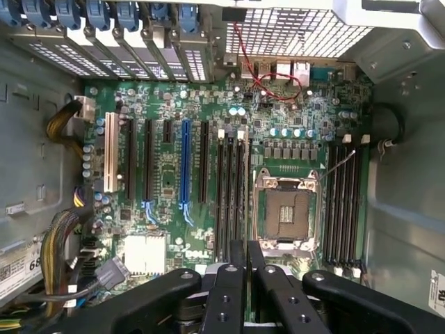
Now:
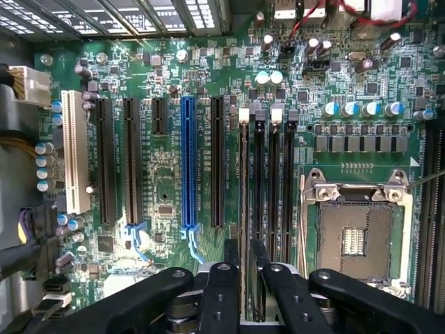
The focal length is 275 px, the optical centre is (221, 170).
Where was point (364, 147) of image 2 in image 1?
[292, 155]
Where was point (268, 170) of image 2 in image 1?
[235, 168]
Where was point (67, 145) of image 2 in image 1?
[107, 147]
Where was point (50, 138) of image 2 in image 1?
[92, 142]
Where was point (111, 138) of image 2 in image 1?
[135, 144]
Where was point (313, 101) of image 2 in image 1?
[263, 127]
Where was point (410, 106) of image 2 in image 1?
[320, 132]
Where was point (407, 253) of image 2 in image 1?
[318, 221]
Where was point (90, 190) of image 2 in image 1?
[120, 177]
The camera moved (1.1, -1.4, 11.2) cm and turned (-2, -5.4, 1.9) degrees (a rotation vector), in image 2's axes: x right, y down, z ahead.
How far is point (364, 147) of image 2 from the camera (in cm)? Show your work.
Match in image 1: (292, 155)
Lens distortion: small
With the camera's turn undone = (292, 155) rotated by (2, 5.4, -1.9) degrees = (320, 142)
Disparity in x = 320 − 364 = -44 px
Pixels from centre = 320 − 221 = 99 px
Depth = (focal length × move right − pixels from centre × move ahead) / disparity = (275 × 1.1 − 99 × 11.2) / (-44) = (302.5 − 1108.8) / (-44) = -806.3 / (-44) = 18.3 cm
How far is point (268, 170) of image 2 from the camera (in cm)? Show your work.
Match in image 1: (235, 168)
Lens distortion: small
With the camera's turn undone = (235, 168) rotated by (2, 5.4, -1.9) degrees = (261, 157)
Disparity in y = 157 − 170 = -13 px
Pixels from centre = 157 − 170 = -13 px
Depth = (focal length × move down − pixels from centre × move ahead) / disparity = (275 × (-1.4) − (-13) × 11.2) / (-13) = (-385 − (-145.6)) / (-13) = -239.4 / (-13) = 18.4 cm
